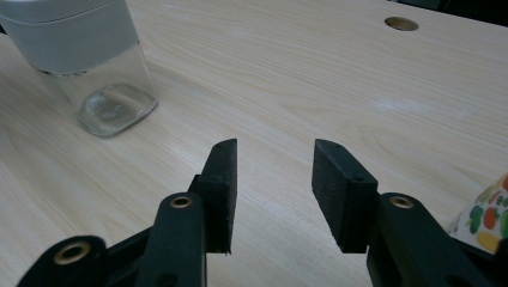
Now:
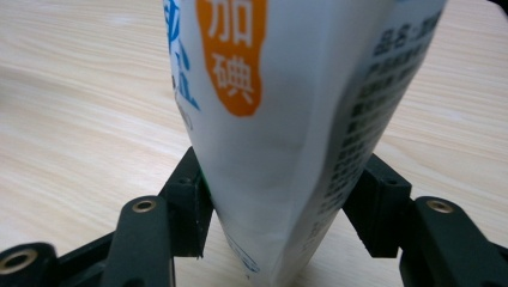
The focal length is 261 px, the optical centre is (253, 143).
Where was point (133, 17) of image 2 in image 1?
[248, 31]
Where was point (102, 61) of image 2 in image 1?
[229, 70]
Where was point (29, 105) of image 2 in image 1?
[183, 100]
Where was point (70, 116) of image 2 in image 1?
[213, 113]
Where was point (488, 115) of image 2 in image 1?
out of view
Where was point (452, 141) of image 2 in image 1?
out of view
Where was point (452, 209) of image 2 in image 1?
on the gripper
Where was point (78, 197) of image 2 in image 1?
hidden
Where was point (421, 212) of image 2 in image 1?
on the gripper
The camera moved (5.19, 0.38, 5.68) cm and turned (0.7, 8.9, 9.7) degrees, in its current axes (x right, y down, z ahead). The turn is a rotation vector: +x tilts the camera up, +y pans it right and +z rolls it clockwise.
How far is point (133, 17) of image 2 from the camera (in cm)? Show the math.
Same point in image 1: (248, 31)
Lens distortion: small
Corrected for the turn = (248, 31) rotated by (-0.7, -8.9, -9.7) degrees = (188, 38)
Disparity in x = 188 - 133 = 55 px
Pixels from centre = 188 - 253 = -65 px
Depth = (focal length * move right - pixels from centre * move ahead) / disparity = (261 * 5.19 - (-65) * 5.68) / 55 = (1354.59 - (-369.2)) / 55 = 1723.79 / 55 = 31.3 cm
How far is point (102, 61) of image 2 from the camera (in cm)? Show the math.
Same point in image 1: (229, 70)
Lens distortion: small
Corrected for the turn = (229, 70) rotated by (-0.7, -8.9, -9.7) degrees = (175, 80)
Disparity in x = 175 - 102 = 73 px
Pixels from centre = 175 - 253 = -78 px
Depth = (focal length * move right - pixels from centre * move ahead) / disparity = (261 * 5.19 - (-78) * 5.68) / 73 = (1354.59 - (-443.04)) / 73 = 1797.63 / 73 = 24.6 cm
